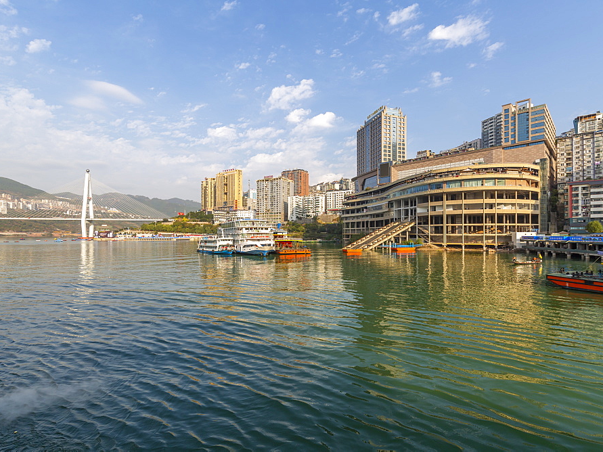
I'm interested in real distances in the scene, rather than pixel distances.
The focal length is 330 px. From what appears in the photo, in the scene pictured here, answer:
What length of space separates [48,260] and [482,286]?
68321 millimetres

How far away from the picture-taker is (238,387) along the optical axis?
1018cm

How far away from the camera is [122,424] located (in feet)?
27.0

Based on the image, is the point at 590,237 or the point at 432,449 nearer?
the point at 432,449

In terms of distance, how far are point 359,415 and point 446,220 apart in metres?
77.0

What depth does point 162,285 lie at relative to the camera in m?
30.9

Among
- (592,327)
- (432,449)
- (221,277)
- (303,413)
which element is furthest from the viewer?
(221,277)

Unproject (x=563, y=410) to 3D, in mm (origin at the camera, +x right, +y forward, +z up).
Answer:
(6923, 8470, -4880)

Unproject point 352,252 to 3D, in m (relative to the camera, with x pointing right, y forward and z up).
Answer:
(10.98, 69.03, -5.76)

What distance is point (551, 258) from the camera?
54.6m

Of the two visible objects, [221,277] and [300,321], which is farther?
[221,277]

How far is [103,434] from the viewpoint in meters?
7.81

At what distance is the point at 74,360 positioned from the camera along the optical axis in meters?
12.7

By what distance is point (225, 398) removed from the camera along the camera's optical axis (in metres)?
9.46

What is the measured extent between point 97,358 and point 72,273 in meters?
35.1

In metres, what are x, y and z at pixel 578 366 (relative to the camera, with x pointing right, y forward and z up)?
(9.81, 11.32, -4.97)

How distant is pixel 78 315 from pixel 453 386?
20.7 metres

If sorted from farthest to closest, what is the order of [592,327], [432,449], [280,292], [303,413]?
[280,292], [592,327], [303,413], [432,449]

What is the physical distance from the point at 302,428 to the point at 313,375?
2996 millimetres

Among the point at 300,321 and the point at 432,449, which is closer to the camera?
the point at 432,449

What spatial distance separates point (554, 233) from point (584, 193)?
72.6 feet

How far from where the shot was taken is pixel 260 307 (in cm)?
2152

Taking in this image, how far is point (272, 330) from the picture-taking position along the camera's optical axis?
1628cm
